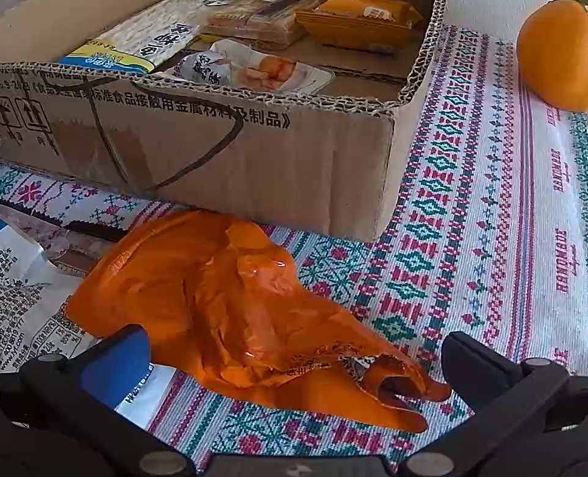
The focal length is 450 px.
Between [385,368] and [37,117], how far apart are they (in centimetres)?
18.2

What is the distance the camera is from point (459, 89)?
28.7cm

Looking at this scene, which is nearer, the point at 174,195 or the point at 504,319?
the point at 504,319

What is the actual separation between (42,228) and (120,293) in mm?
83

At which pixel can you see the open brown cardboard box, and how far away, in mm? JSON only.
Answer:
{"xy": [167, 127], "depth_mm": 159}

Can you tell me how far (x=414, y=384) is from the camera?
0.461ft

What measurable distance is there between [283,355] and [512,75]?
289 millimetres

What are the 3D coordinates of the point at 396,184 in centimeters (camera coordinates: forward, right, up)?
(16.8, 3.9, 2.0)

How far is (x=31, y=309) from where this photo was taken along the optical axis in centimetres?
15.2

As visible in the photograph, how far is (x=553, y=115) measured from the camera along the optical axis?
10.63 inches

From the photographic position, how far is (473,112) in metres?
0.264

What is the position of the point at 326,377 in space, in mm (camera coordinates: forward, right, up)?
(137, 10, -43)

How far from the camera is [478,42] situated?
33.9cm

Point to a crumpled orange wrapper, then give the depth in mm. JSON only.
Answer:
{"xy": [239, 296], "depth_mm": 138}

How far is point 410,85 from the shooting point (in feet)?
0.467

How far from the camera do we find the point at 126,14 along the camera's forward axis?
0.331m

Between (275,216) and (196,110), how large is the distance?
2.12 inches

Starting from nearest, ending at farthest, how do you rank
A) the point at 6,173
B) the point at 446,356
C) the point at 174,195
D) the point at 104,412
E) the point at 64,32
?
the point at 104,412, the point at 446,356, the point at 174,195, the point at 6,173, the point at 64,32

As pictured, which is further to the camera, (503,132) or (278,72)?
(503,132)
